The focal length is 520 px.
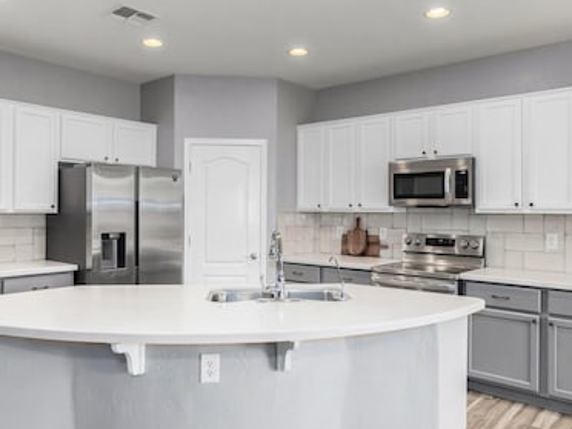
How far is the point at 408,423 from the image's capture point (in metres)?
2.40

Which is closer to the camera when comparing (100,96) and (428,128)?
(428,128)

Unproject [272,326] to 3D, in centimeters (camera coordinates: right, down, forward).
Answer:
(-5, 44, 205)

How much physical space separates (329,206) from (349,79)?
1.31 meters

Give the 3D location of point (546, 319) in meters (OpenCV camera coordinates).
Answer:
(1.76, 0.71, 3.42)

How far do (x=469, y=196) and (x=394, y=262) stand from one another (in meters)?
1.02

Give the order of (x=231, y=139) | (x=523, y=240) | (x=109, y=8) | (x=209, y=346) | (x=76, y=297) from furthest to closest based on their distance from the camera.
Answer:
(x=231, y=139) > (x=523, y=240) > (x=109, y=8) > (x=76, y=297) > (x=209, y=346)

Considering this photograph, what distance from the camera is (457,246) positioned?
4463 mm

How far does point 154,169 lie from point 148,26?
1.29m

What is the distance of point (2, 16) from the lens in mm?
3683

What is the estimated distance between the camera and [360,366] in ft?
7.80

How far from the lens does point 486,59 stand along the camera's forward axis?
4379 mm

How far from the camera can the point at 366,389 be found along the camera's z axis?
7.81 feet

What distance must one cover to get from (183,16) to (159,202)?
5.63 ft

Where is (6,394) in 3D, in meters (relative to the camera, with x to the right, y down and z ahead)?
(-1.19, 0.77, 2.33)

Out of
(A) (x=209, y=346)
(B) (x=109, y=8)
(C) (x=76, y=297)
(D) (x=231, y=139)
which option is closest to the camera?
(A) (x=209, y=346)

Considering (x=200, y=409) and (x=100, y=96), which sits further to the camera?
(x=100, y=96)

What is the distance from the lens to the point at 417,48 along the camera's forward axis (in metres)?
4.19

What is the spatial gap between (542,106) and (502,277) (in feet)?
4.28

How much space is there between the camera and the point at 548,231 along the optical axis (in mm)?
4012

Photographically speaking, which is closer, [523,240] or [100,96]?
[523,240]

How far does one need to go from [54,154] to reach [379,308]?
3.35 meters

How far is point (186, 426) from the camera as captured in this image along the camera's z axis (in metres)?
2.24
